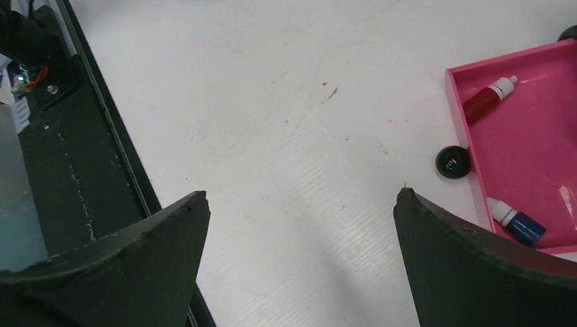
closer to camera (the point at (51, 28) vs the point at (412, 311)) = point at (412, 311)
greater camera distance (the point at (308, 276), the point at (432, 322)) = point at (308, 276)
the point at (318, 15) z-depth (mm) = 427
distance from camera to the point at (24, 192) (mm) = 486
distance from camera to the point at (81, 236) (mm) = 433
